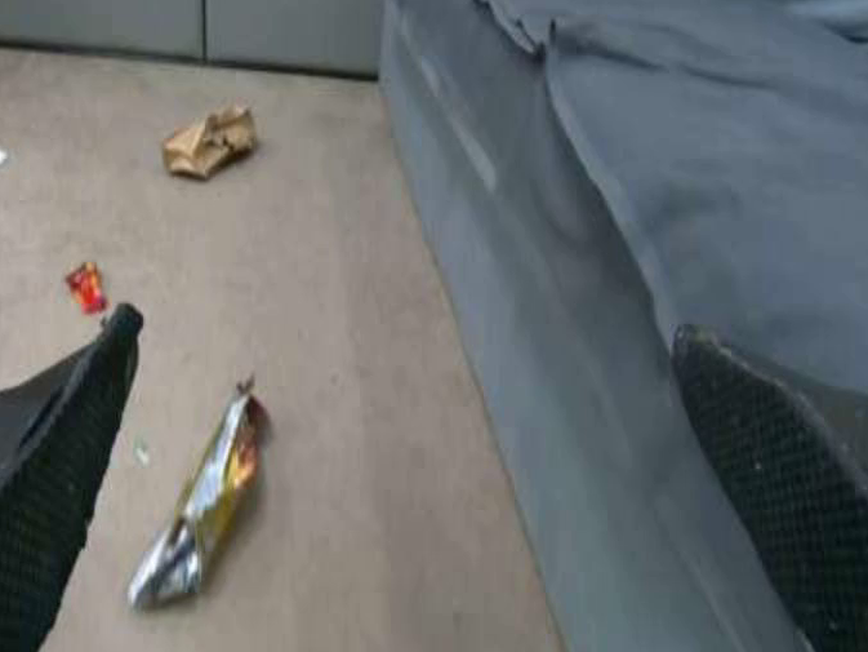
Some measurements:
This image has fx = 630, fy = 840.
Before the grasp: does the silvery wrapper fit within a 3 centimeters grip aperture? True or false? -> False.
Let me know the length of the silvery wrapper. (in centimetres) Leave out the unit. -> 19.3
